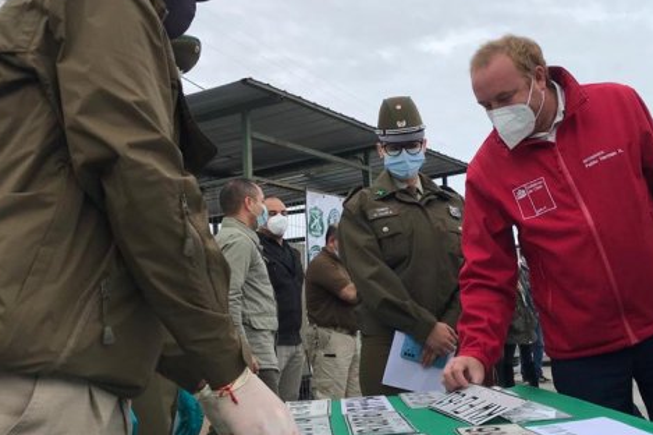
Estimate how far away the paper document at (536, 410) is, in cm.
181.5
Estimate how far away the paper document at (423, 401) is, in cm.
221.4
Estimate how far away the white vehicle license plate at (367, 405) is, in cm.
218.0
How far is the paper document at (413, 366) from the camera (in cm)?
291.6
